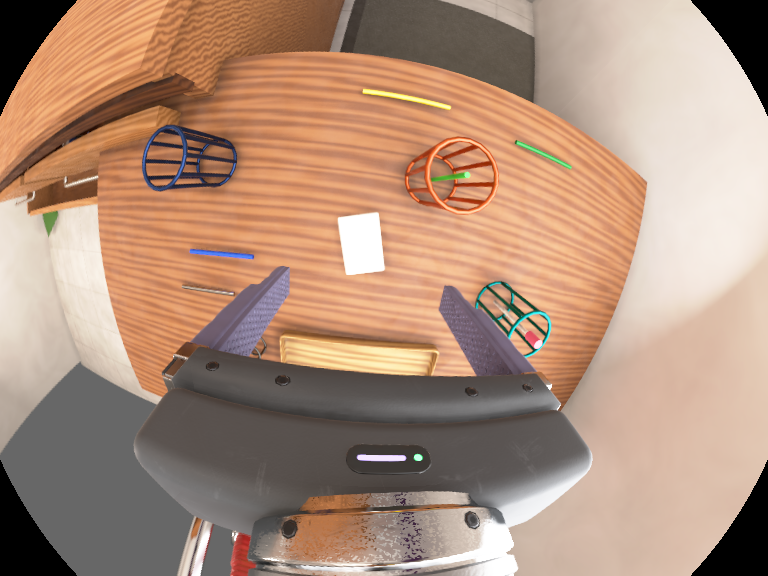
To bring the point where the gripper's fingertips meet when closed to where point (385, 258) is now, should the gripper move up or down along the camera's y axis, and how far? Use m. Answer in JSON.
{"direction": "up", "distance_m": 0.046}

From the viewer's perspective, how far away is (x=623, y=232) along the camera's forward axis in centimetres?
39.7

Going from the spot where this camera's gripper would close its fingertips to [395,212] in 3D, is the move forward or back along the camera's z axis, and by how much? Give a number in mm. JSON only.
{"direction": "forward", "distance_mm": 155}

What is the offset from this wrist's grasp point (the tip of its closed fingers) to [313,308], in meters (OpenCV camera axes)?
(-0.103, 0.033, 0.202)

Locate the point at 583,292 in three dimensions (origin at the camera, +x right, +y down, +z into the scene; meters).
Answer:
(0.445, 0.010, 0.444)

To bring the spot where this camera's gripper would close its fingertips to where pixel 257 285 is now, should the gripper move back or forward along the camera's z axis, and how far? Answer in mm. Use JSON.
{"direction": "back", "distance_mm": 57}

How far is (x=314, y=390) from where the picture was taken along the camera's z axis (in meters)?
0.066

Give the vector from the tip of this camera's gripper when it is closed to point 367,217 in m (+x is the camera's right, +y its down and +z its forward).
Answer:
(-0.010, -0.103, 0.149)

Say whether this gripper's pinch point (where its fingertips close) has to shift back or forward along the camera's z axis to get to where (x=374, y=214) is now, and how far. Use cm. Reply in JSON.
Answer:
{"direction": "forward", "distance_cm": 14.8}

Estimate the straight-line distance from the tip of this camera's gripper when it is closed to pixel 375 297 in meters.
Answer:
0.203

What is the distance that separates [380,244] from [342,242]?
2.23 inches

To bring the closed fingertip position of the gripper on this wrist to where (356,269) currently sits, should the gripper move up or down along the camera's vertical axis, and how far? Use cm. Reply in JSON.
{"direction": "up", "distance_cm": 2.9}

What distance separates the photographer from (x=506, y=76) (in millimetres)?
861

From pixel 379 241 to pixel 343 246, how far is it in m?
0.054

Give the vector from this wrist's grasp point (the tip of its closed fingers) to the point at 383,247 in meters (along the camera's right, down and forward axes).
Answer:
(0.013, -0.062, 0.173)

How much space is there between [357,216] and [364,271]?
85 mm

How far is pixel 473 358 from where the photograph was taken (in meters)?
0.143

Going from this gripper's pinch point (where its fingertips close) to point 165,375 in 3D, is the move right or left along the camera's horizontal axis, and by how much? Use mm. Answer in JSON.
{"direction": "left", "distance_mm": 65}

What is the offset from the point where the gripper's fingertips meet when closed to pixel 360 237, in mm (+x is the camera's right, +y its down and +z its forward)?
(-20, -75, 159)

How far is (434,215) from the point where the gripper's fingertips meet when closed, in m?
0.215
